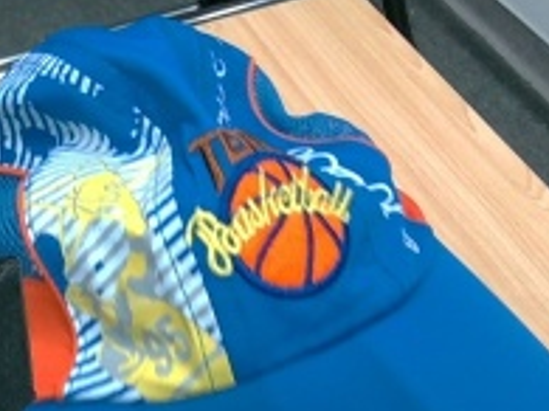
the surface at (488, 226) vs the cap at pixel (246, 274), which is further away surface at (488, 226)
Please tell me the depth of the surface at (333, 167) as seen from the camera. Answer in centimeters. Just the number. 16.8
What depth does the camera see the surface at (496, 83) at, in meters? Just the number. 1.559
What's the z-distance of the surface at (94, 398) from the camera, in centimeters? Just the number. 14.5
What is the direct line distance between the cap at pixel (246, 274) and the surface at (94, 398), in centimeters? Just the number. 5.0
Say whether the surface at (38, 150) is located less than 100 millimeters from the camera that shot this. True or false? False.
